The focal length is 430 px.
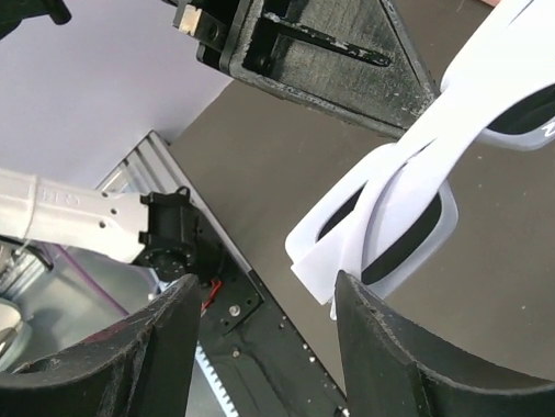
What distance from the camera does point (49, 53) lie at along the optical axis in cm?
61.1

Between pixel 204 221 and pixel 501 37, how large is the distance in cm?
51.9

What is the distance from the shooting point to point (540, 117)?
142 millimetres

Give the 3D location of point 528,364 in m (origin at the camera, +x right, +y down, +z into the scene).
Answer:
(0.229, 0.143, 0.382)

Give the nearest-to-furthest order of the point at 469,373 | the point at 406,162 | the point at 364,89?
1. the point at 469,373
2. the point at 406,162
3. the point at 364,89

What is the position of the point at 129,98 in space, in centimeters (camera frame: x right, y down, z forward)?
(-24.5, -18.3, 72.0)

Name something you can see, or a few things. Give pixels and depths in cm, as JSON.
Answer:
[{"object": "white sunglasses", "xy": [444, 120], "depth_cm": 13.2}]

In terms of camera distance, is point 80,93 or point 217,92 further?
point 217,92

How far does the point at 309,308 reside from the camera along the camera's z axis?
1.659 ft

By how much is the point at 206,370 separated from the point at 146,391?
0.487 m

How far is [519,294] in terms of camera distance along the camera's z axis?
40.8 centimetres

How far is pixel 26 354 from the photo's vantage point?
70.8cm

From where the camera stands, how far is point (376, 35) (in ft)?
0.510

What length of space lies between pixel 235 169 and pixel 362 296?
0.547 metres

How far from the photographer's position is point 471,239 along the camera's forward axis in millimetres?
449

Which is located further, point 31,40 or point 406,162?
point 31,40

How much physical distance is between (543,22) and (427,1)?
21.26 inches

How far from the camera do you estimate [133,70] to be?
693 millimetres
